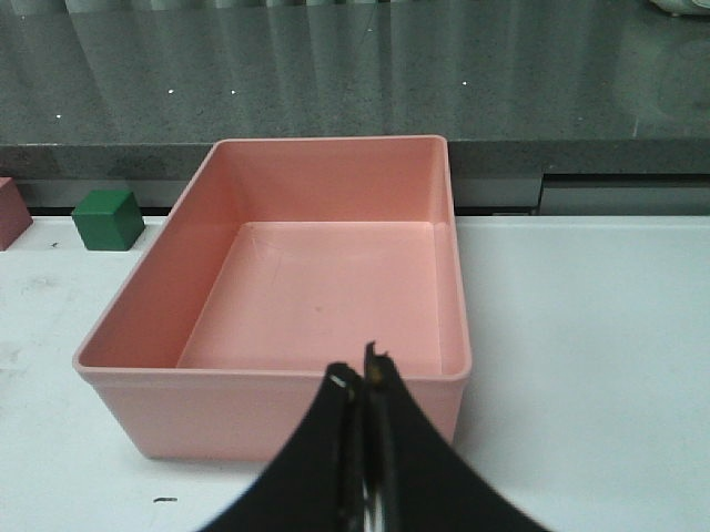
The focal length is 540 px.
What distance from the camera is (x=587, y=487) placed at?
14.00 inches

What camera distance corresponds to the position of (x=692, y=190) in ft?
1.897

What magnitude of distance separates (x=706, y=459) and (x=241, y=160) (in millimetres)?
473

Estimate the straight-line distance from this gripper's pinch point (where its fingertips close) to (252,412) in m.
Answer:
0.243

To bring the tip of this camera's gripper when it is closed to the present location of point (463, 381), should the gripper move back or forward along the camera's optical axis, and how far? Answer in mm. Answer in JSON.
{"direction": "forward", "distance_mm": 190}

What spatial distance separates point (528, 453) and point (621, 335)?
15.0 centimetres

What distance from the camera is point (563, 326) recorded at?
0.472 metres

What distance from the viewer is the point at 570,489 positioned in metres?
0.356

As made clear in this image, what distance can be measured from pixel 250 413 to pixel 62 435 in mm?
173

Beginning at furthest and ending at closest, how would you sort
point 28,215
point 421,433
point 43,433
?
point 28,215, point 43,433, point 421,433

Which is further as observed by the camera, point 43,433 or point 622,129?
point 622,129

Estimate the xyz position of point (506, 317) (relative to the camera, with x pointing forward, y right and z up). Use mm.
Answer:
(484, 137, -57)

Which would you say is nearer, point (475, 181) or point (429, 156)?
point (429, 156)

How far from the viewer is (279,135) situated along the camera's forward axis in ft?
1.960

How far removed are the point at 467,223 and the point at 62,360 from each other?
0.419 m

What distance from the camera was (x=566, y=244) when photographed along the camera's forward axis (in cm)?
56.3

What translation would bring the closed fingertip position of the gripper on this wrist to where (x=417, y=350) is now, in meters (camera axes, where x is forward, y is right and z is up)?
(0.339, 0.052, -0.049)

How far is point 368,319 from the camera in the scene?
48.7cm

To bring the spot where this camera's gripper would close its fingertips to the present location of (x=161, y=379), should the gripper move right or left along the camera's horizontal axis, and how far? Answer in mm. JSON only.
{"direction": "left", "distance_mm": 115}

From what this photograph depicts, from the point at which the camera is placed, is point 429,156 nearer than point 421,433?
No

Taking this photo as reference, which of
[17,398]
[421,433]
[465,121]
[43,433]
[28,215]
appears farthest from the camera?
[28,215]

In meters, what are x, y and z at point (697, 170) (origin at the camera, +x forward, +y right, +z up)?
(0.551, 0.345, 0.083)

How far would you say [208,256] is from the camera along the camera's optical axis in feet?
1.721

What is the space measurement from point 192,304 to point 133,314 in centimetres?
9.5

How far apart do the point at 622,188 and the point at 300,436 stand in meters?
0.590

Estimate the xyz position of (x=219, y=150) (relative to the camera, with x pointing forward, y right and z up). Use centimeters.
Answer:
(56.3, -13.6, 10.6)

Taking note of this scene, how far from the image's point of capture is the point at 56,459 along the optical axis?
0.397m
